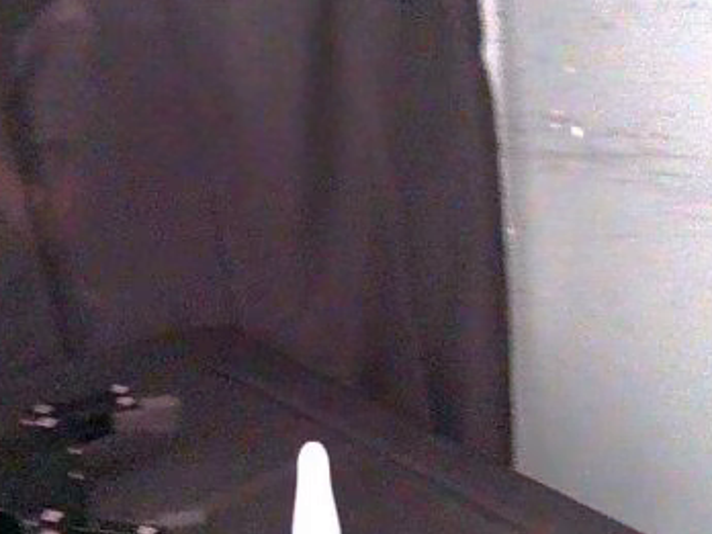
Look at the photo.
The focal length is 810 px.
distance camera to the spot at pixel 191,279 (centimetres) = 80.0
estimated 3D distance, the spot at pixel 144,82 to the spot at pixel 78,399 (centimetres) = 39.8
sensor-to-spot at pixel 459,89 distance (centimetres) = 83.2
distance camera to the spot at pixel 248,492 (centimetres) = 54.8
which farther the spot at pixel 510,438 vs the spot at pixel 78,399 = spot at pixel 510,438
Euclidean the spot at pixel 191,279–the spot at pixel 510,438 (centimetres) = 44.6
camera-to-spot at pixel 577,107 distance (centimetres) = 79.4
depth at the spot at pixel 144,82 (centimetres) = 72.5
